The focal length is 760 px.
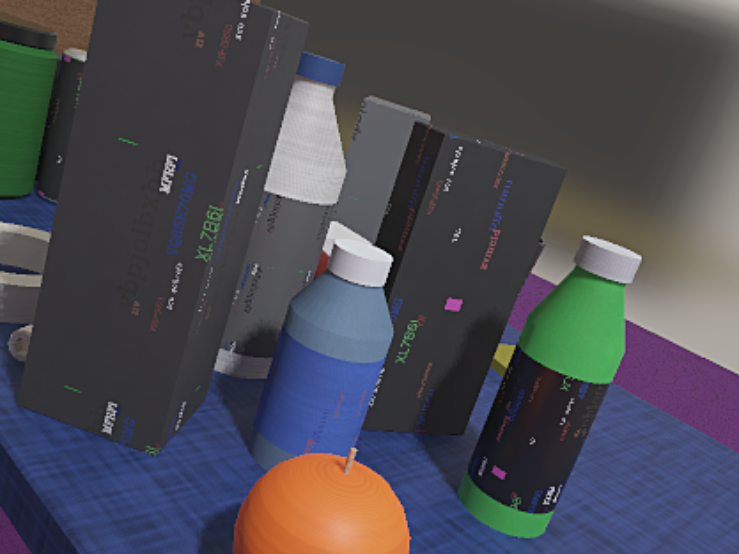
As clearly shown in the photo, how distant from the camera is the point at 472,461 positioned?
413 mm

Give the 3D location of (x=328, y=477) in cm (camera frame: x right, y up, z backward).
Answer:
(-1.5, -7.3, -27.8)

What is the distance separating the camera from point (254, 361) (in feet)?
1.54

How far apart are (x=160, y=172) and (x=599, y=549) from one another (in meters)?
0.30

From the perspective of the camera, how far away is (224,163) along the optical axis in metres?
0.33

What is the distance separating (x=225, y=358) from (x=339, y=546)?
0.739 ft

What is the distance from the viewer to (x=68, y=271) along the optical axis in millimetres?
346

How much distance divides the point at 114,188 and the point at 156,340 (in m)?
0.07

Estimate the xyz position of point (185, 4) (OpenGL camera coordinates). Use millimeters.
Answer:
(-75, 111, -311)

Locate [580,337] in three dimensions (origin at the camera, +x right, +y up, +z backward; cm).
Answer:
(10.2, -2.9, -36.9)

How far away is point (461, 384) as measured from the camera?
474 mm

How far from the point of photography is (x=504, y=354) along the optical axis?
648 mm

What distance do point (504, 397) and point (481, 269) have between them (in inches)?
3.29

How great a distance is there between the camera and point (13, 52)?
0.60m

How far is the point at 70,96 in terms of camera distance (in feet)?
2.14

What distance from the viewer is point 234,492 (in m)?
0.36

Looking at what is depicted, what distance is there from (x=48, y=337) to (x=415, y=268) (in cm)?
19.2
